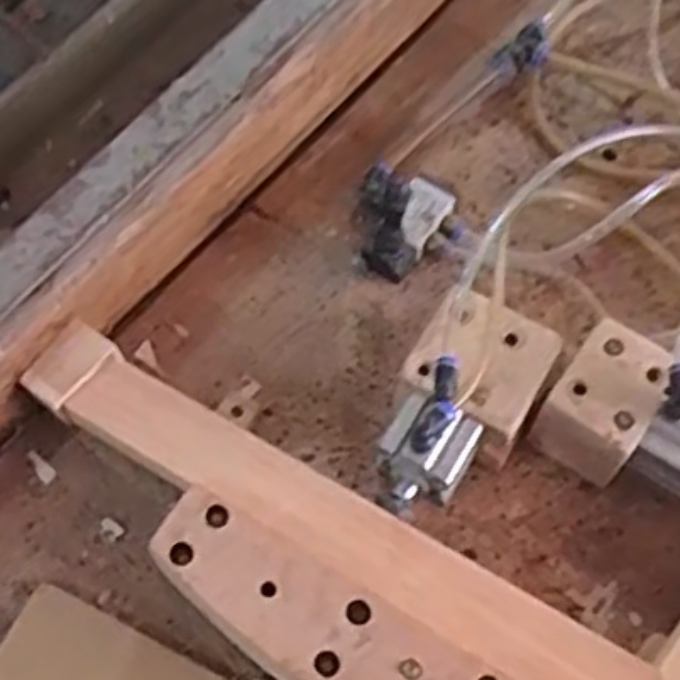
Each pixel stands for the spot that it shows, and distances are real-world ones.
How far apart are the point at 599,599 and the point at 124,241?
38.8 centimetres

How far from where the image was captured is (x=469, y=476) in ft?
2.246

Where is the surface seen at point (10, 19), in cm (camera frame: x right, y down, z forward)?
(-51.8, -49.8, 166.4)

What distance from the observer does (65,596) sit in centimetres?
64.8

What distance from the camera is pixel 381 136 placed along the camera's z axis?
82.1 cm

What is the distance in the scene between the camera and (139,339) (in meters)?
0.726

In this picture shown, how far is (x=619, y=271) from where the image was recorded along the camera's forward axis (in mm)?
763

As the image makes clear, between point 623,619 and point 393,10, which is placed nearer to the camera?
point 623,619

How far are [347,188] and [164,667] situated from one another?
37.6 centimetres

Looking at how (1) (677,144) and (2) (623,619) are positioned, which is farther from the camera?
(1) (677,144)

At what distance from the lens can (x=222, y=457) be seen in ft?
2.124

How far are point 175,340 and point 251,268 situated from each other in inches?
3.17

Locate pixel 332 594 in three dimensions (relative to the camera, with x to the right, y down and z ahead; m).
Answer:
(-0.005, 0.150, 0.589)

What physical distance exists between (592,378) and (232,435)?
0.232 metres

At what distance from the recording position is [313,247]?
2.498 ft

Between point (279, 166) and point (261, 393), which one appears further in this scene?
point (279, 166)

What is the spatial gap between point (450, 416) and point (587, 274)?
0.208 meters

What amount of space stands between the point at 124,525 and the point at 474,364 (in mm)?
256

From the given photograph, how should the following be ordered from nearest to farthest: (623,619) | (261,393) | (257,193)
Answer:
(623,619) → (261,393) → (257,193)

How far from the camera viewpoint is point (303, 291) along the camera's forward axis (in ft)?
2.465

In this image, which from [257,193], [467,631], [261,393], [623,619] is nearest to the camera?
[467,631]

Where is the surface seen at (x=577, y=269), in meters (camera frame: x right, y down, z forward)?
(0.174, -0.050, 0.763)

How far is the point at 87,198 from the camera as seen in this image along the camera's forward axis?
669 millimetres
